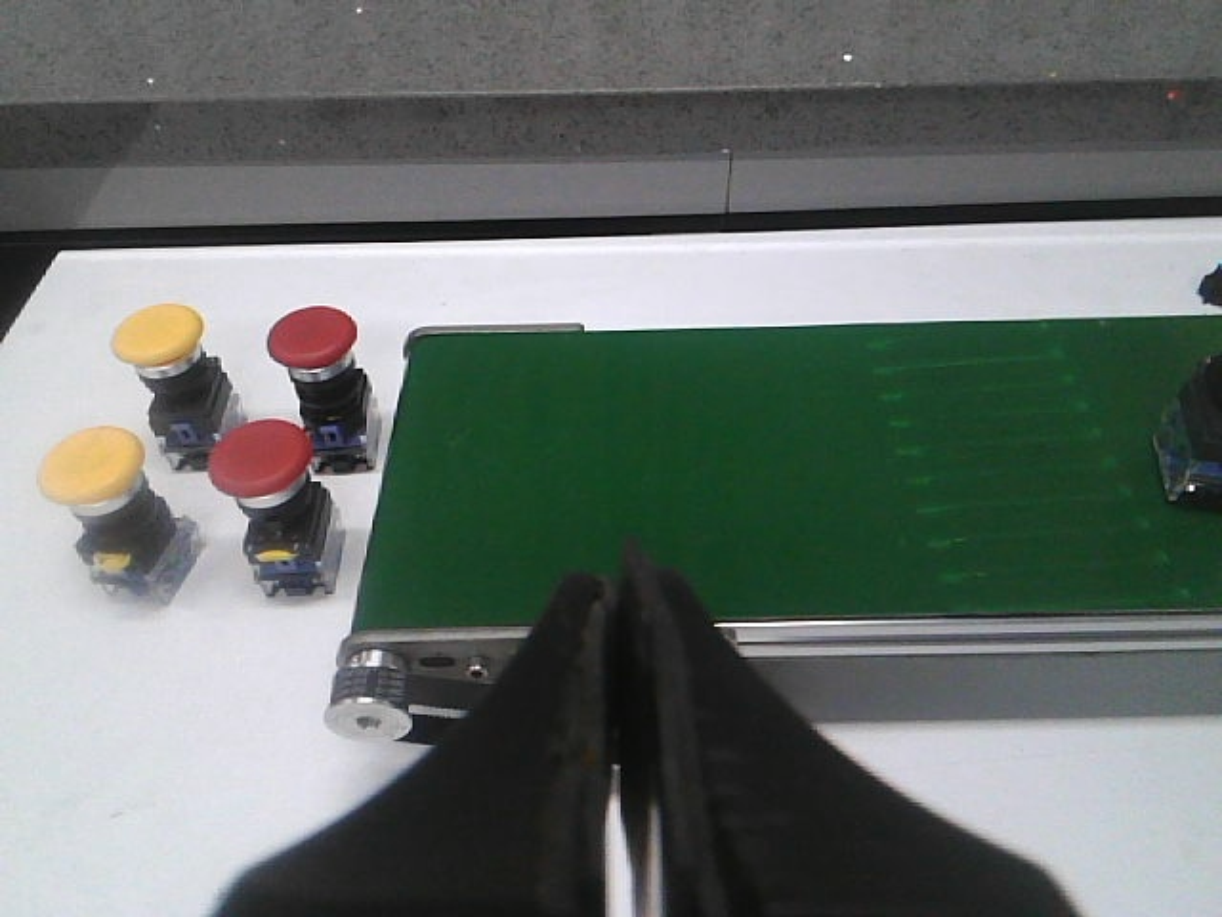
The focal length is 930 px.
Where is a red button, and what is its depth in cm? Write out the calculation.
Pixel: (312, 339)
Edges: (268, 338), (356, 338)
Apparent span = 356 - 268 = 88 px
True span ~ 3.8 cm
Depth = focal length * true span / apparent span = 930 * 3.8 / 88 = 40.2 cm
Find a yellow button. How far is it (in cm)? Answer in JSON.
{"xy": [96, 467], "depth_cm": 36.0}
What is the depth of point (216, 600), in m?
0.405
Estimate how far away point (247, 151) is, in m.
0.539
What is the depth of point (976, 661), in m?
0.325
